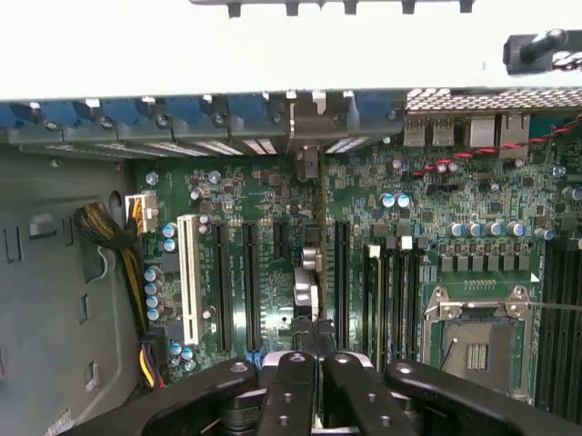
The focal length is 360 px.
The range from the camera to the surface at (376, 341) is 249 mm.
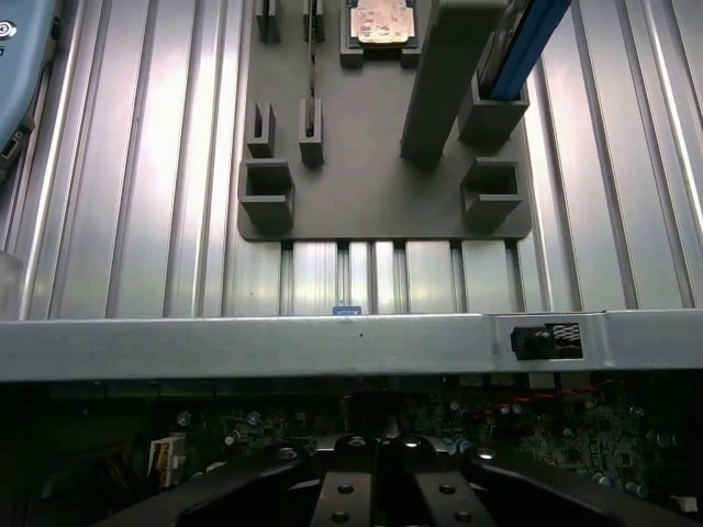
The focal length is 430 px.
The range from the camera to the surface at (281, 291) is 304 mm.
